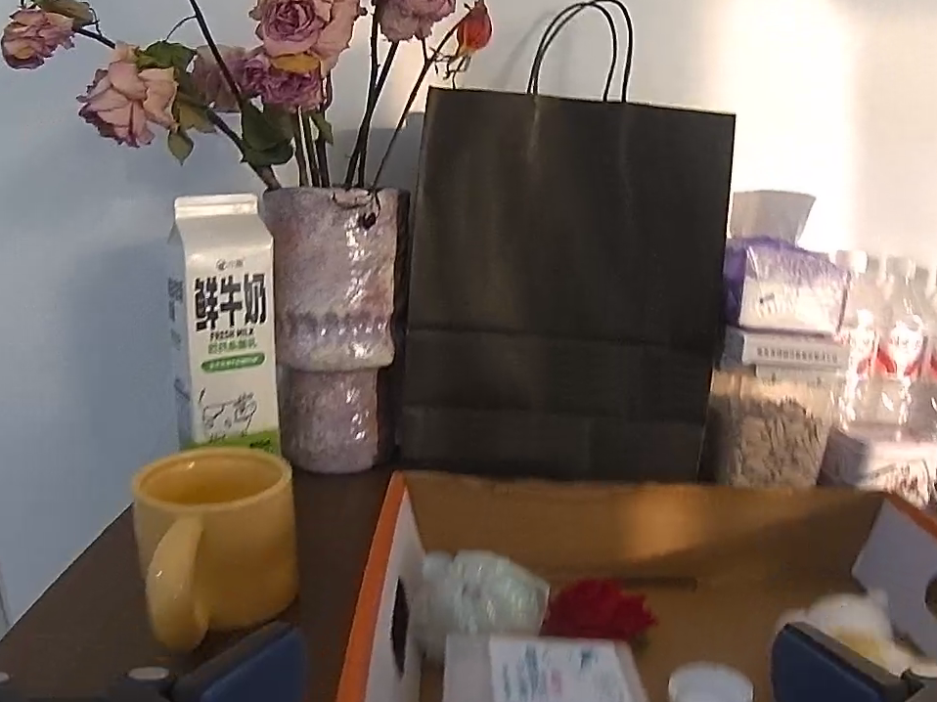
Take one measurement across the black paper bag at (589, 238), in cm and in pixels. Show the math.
True size ≈ 24.7 cm
Opposite edges: (412, 226), (723, 248)
Size in pixels = sqrt((723 - 412)^2 + (248 - 226)^2) = 312 px
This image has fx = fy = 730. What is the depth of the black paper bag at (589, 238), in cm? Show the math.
Depth = focal length * true size / size in pixels = 730 * 24.7 / 312 = 57.8 cm
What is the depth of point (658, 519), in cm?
44.3
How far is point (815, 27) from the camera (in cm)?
60.3
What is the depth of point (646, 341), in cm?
58.4
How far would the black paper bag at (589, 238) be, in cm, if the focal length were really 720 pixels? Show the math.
Depth = focal length * true size / size in pixels = 720 * 24.7 / 312 = 57.0 cm
